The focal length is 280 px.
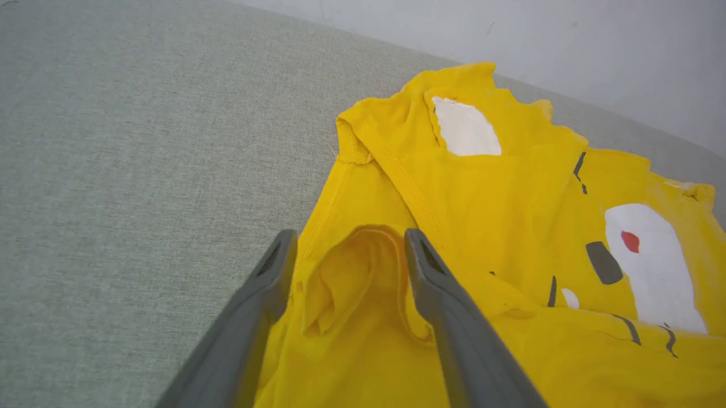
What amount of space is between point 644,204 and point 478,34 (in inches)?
13.56

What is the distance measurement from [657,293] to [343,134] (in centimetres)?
27.9

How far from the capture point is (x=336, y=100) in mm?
228

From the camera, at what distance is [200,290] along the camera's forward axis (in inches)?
5.34

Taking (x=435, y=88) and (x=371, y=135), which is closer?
(x=371, y=135)

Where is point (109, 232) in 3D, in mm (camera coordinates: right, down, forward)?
(-130, 8, 138)

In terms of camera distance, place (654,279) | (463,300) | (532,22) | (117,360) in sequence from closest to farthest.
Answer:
(463,300) < (117,360) < (654,279) < (532,22)

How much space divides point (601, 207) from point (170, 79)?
367 millimetres

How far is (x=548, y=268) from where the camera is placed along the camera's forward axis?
18.7 centimetres

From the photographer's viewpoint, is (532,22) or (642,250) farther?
(532,22)

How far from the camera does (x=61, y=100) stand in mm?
172

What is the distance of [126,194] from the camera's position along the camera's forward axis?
0.489 feet

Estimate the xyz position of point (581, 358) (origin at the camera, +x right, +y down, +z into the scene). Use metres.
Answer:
(0.125, 0.081, 0.153)

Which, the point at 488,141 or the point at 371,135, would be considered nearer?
the point at 371,135

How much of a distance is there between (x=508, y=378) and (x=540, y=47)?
568 millimetres

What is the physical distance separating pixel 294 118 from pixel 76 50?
179 mm

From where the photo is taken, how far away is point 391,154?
191 millimetres

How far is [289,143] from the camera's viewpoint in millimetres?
193

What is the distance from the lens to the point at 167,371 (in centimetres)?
11.9

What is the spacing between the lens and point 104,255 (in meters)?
0.132

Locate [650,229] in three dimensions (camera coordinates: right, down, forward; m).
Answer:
(0.263, 0.011, 0.241)

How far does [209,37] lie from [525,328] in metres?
0.325

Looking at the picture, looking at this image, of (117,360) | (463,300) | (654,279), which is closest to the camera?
(463,300)
